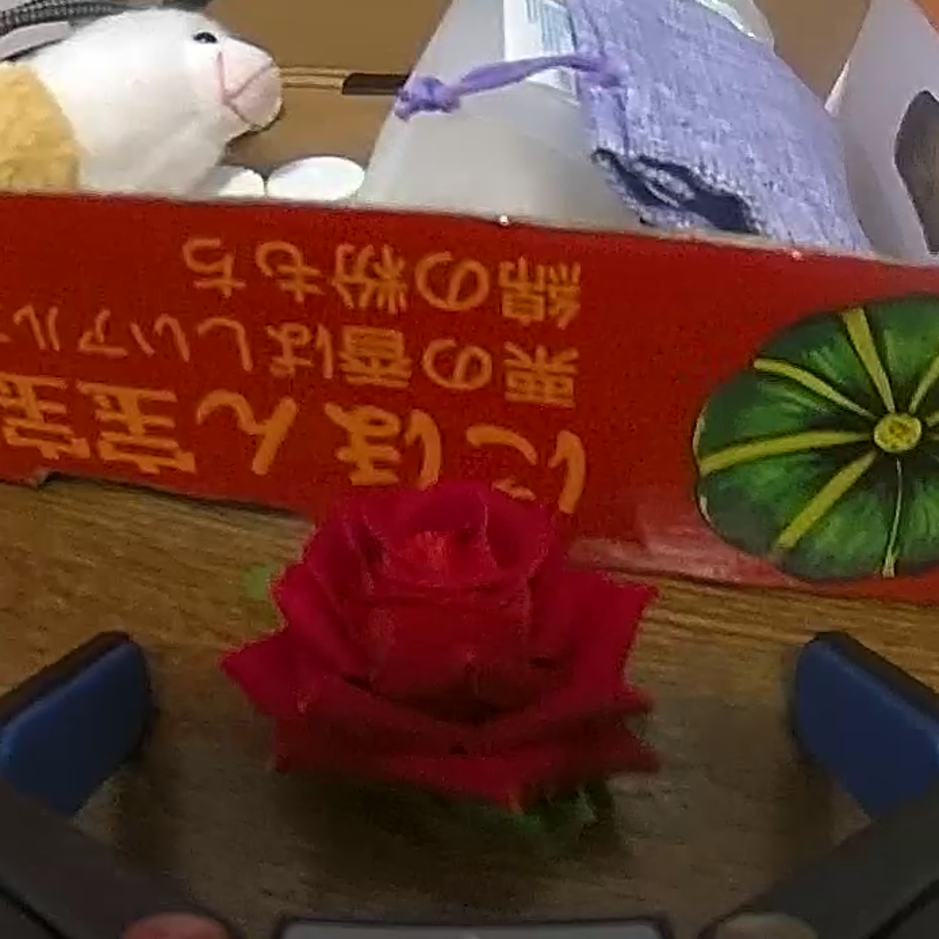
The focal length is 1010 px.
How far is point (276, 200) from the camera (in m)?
0.14
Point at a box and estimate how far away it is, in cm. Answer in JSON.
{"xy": [656, 386], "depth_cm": 14.7}
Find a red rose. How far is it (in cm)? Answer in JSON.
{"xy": [445, 655], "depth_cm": 12.6}
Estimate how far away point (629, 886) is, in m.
0.13
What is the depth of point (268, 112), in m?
0.25
